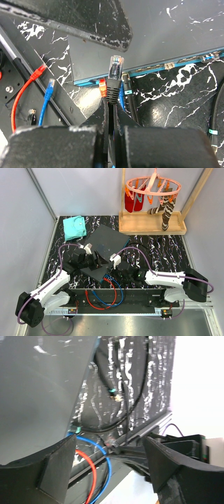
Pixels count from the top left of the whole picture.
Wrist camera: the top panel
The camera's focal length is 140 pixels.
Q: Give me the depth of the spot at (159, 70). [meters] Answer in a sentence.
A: Relative to the camera, the spot at (159, 70) sits at a depth of 0.229 m.
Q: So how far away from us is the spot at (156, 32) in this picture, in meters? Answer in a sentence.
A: The camera is separated from the spot at (156, 32) by 0.200 m.
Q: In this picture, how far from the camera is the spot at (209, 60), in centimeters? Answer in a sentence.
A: The spot at (209, 60) appears at a camera distance of 21.9 cm.
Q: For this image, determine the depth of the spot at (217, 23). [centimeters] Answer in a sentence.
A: Seen from the camera, the spot at (217, 23) lies at a depth of 18.3 cm.
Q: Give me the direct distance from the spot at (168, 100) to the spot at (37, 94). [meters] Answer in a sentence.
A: Measured in 3D, the distance from the spot at (168, 100) to the spot at (37, 94) is 0.255 m.
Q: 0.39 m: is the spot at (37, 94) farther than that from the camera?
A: No.
